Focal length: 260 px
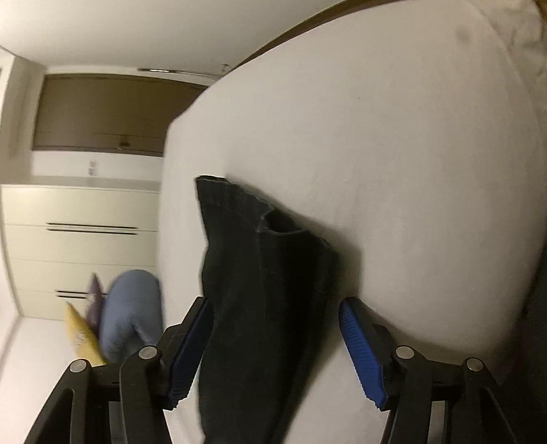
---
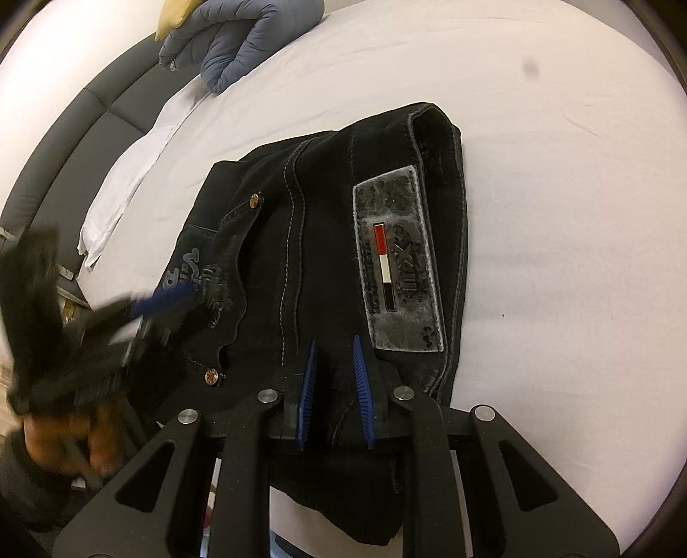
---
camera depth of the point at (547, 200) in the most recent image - 0.121 m
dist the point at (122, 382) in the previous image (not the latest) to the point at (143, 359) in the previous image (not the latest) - 0.013 m
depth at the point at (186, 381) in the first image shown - 0.074 m
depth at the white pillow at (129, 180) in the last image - 0.779 m
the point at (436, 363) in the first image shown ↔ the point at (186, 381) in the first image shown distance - 0.091 m
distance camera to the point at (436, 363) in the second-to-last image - 0.067 m
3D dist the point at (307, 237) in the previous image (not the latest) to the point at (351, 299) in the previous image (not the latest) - 0.038 m
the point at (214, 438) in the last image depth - 0.061 m
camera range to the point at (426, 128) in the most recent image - 0.139 m
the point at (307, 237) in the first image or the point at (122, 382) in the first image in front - the point at (122, 382) in the first image
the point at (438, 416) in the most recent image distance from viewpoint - 0.066 m
